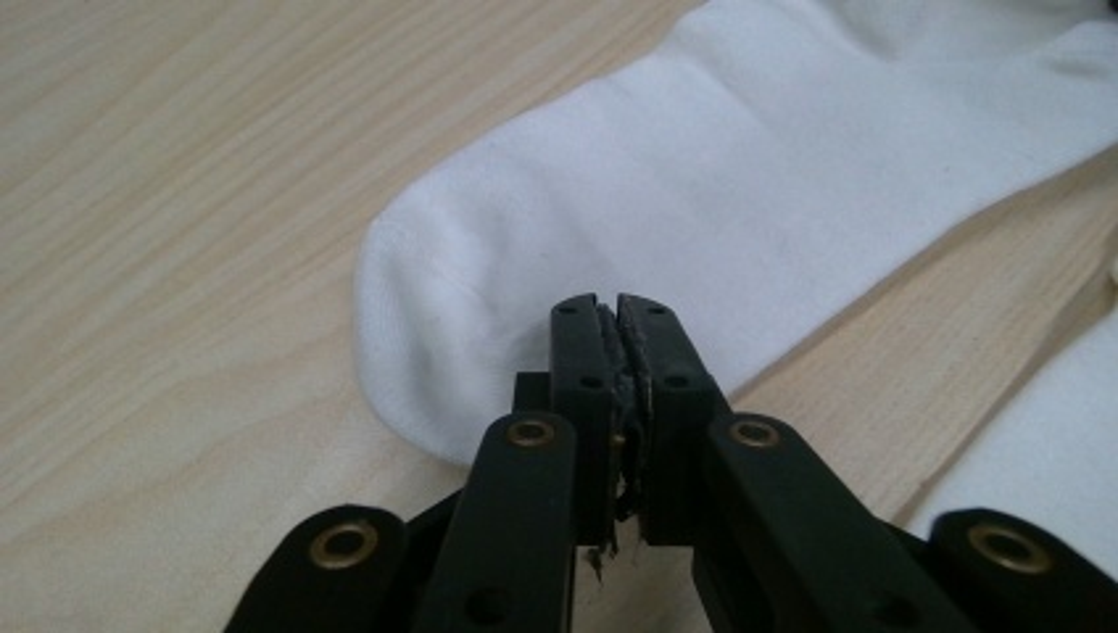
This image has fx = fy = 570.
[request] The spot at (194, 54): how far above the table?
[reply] 0.0 cm
